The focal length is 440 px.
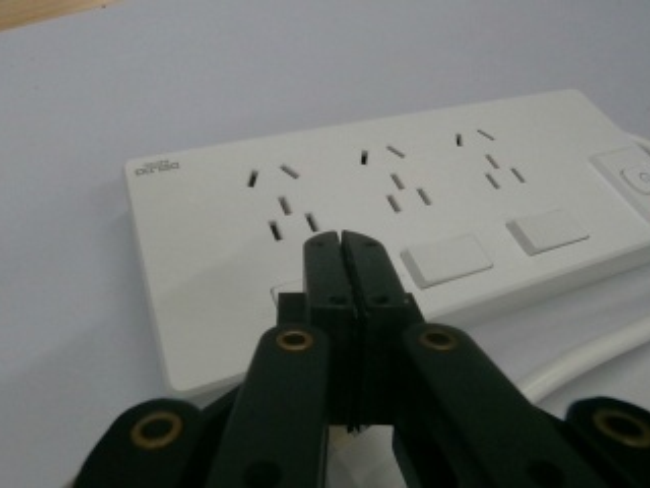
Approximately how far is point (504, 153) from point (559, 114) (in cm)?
4.5

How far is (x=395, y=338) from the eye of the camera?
78 millimetres

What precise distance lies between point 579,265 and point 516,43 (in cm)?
18.9

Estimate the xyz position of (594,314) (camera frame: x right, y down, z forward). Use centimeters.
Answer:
(10.3, 2.7, 17.6)

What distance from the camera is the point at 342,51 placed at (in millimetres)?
249

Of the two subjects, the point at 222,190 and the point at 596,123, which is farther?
the point at 596,123

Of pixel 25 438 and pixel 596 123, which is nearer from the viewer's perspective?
pixel 25 438

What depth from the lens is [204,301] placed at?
0.123 meters

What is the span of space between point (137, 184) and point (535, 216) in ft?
0.459

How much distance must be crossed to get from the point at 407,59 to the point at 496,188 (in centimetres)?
12.1

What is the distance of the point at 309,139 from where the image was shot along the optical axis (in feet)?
0.551

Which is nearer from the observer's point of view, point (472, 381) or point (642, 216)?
point (472, 381)

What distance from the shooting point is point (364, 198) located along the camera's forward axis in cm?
15.5

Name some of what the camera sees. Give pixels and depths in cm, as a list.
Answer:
- square button (646,181): 18.3 cm

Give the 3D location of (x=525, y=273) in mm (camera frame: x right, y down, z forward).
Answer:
(65, 10, 149)

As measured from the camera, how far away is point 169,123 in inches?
7.69

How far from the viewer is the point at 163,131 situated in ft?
0.630

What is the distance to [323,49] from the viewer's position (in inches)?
9.77
